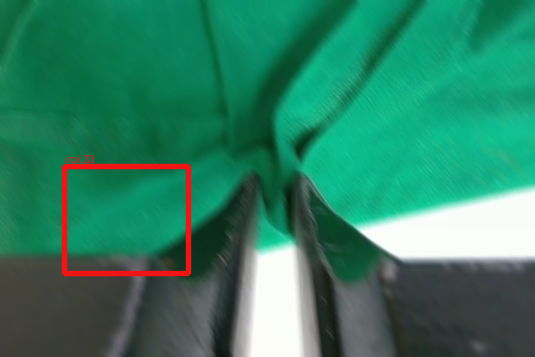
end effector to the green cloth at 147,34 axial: 3.2 cm
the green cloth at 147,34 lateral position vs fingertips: left: 4.1 cm
